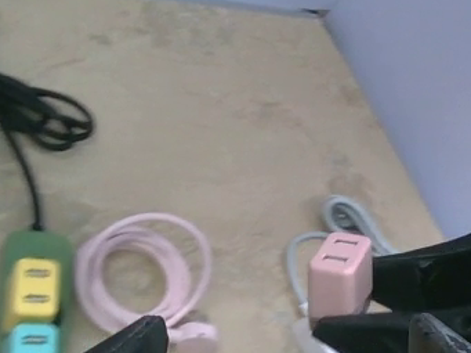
How should the gripper move laterally to line up with the pink charger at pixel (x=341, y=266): to the right or to the left? Format: JSON
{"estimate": "right"}
Would a straight-line move of 40 cm from the gripper's fingertips be too short to reach the green power strip? Format: JSON
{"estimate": false}
In which horizontal direction in the image should the gripper be moved to increase its clearance from the yellow plug? Format: JSON
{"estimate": "right"}
Is the pink charger closer to the camera or farther from it than the green power strip? Format: JSON
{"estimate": "closer"}
